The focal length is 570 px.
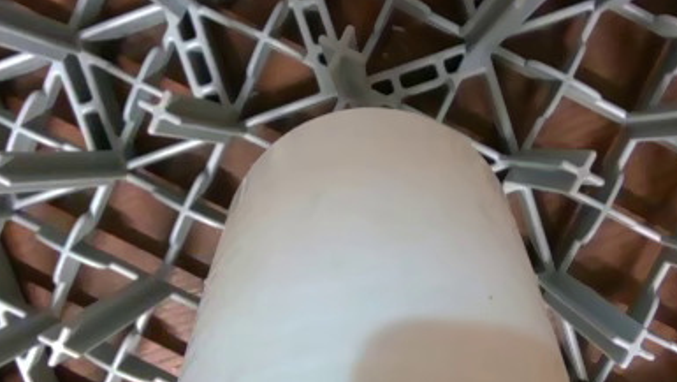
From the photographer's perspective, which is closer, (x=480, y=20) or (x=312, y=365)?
(x=312, y=365)

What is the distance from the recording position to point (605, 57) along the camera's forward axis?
237 millimetres

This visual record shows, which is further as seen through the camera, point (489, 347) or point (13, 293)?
point (13, 293)

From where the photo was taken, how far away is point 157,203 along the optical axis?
0.836ft

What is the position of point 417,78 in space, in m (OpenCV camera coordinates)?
(0.032, -0.046, 0.235)

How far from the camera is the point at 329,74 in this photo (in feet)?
0.767

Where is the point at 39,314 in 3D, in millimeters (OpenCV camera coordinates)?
(-128, 53, 246)

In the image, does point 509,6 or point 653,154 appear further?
point 653,154

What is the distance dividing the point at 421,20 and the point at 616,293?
14.6 centimetres

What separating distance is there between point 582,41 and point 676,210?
3.37 inches

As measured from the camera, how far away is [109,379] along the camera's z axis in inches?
9.52

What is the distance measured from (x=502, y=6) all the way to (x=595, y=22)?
7.6cm

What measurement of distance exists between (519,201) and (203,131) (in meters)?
0.130

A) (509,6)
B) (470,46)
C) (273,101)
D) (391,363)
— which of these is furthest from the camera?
(273,101)

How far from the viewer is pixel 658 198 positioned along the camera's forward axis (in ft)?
0.793

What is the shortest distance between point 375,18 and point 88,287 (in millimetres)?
174

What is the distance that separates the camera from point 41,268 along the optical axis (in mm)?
260

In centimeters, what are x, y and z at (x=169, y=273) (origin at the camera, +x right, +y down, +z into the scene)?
(-7.3, 3.6, 25.0)

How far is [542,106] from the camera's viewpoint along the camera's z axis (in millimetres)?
237

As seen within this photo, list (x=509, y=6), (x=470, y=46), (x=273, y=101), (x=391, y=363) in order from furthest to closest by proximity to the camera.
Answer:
(x=273, y=101), (x=470, y=46), (x=509, y=6), (x=391, y=363)

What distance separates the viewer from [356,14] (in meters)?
0.240

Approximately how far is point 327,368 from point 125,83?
8.03 inches

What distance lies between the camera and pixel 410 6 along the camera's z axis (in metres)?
0.230
